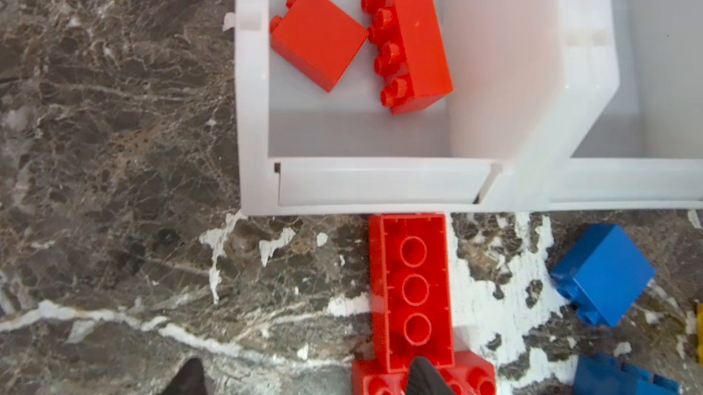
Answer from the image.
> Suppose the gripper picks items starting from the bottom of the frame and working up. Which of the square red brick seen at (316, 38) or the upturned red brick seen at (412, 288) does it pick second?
The square red brick.
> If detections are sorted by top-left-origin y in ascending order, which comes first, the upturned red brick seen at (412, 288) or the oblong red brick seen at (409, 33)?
The oblong red brick.
